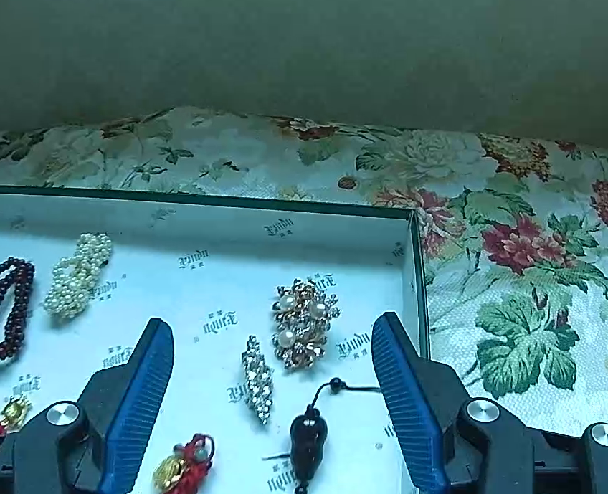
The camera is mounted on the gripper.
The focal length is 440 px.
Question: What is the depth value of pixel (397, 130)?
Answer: About 379 mm

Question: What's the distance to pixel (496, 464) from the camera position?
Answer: About 64 mm

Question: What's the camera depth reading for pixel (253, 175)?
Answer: About 316 mm

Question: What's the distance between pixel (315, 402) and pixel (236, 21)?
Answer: About 343 mm

